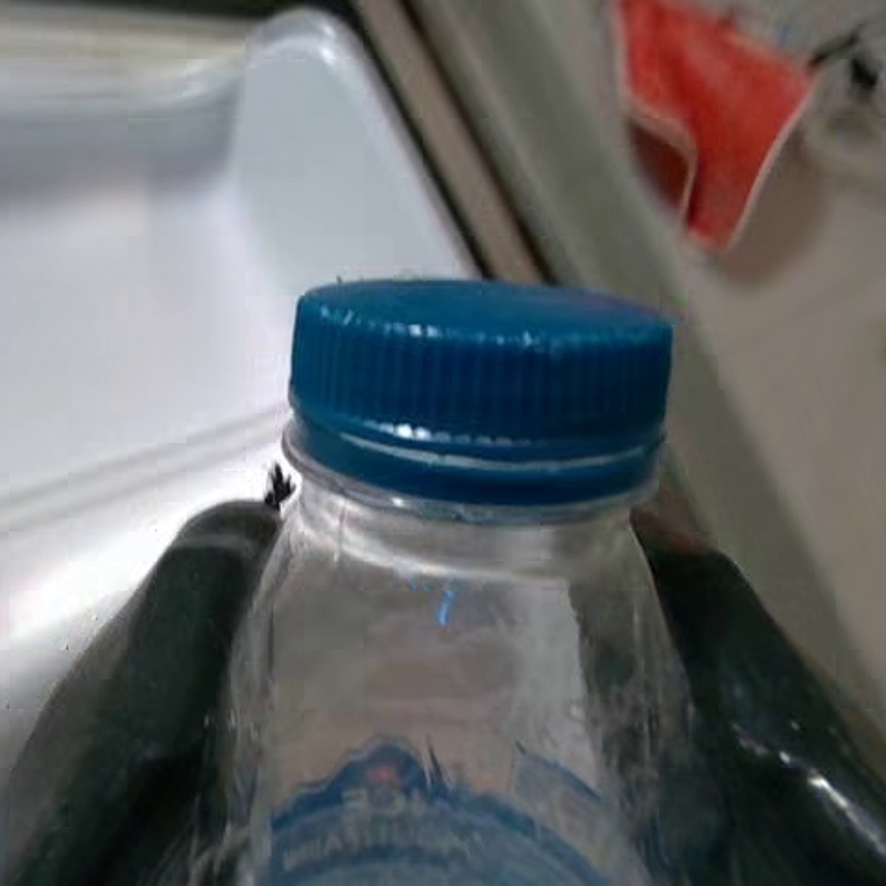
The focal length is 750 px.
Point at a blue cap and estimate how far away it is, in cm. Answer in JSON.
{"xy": [477, 392], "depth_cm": 5.7}
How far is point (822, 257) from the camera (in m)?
0.861
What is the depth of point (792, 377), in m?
0.841
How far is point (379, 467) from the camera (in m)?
0.062
